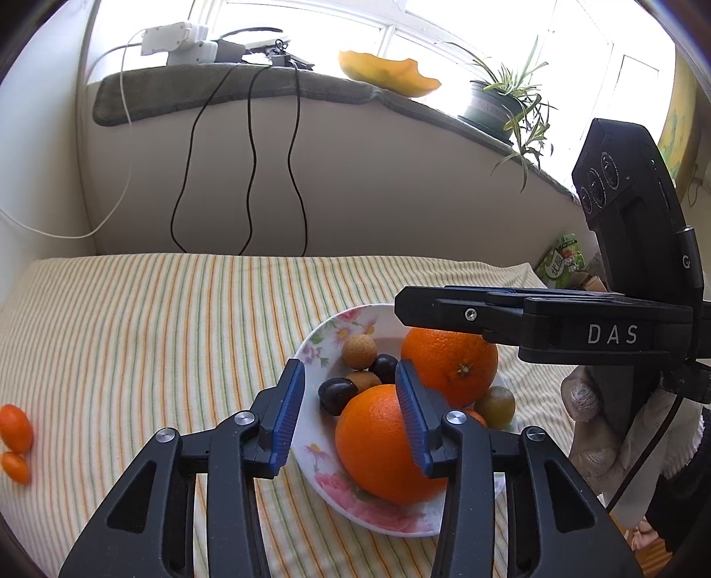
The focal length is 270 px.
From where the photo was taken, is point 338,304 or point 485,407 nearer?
point 485,407

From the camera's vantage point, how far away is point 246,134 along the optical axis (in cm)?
29.5

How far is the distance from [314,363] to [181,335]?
0.355ft

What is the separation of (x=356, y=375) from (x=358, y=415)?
0.047m

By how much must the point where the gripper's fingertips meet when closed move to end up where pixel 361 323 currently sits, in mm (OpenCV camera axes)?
(9, -13, 79)

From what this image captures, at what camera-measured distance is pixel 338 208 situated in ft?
1.437

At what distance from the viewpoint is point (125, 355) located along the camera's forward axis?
15.2 cm

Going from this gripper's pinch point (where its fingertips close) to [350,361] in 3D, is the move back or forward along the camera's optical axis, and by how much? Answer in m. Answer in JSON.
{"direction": "forward", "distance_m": 0.052}

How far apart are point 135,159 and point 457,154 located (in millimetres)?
518

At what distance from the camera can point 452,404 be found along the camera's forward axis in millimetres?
167

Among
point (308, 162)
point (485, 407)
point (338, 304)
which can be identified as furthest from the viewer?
point (308, 162)

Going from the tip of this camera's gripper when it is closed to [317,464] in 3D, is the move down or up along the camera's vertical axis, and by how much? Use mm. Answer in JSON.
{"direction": "down", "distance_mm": 56}

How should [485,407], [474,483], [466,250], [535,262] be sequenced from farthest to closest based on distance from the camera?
[535,262] → [466,250] → [485,407] → [474,483]

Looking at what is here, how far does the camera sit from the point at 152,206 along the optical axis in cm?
31.4

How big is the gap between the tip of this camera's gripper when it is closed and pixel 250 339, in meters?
0.105

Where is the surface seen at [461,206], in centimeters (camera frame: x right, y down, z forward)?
(22.6, -18.1, 49.7)

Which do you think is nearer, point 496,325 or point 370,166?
point 496,325

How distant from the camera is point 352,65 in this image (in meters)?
0.318

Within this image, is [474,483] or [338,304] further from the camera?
[338,304]

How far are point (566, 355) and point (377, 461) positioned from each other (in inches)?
3.79

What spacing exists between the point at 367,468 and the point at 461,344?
0.097 m

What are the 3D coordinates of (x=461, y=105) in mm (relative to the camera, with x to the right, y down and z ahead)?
(250, -424, 463)

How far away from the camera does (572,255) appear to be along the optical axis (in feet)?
2.022

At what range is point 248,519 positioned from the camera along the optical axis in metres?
0.040

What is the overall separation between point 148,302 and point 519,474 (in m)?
0.266

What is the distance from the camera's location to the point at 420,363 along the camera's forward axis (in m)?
0.172

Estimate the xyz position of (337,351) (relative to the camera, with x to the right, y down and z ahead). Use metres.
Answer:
(-0.009, 0.040, 0.192)
